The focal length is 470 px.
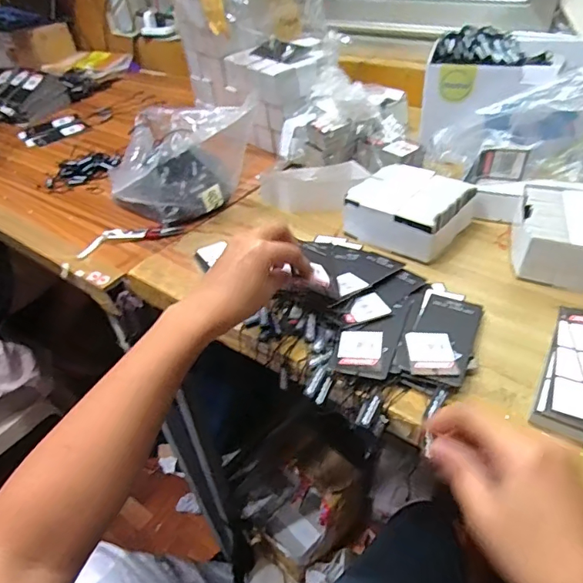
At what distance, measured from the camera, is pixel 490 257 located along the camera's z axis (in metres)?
0.516

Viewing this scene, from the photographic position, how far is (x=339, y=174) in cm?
61.7

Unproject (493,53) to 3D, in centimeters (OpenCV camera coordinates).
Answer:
(26.6, -31.4, 62.3)

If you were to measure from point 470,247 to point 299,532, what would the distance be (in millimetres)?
731

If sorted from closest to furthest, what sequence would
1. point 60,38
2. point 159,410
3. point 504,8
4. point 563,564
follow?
point 563,564 → point 159,410 → point 504,8 → point 60,38

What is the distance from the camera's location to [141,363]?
34.2 centimetres

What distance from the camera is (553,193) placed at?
20.00 inches

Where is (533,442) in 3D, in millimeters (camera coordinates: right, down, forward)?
(116, 72, 225)

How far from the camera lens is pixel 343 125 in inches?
24.39

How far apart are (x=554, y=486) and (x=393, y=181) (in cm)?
40.3

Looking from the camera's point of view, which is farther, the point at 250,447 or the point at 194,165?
the point at 250,447

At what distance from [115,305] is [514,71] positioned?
22.30 inches

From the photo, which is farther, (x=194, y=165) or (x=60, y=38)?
(x=60, y=38)

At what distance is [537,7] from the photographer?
28.87 inches

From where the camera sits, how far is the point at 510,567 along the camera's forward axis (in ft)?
0.706

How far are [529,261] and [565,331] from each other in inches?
3.83

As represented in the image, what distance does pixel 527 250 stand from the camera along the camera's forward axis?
0.458 meters

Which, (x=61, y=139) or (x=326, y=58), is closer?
(x=326, y=58)

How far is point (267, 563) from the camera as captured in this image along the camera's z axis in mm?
1020

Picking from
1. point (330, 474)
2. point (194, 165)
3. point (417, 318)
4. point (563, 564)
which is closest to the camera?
point (563, 564)

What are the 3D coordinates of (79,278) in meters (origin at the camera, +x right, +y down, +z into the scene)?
(-0.257, -0.016, 0.576)

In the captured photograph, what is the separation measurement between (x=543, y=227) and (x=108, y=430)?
1.408ft

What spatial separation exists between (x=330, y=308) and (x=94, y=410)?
0.214 meters
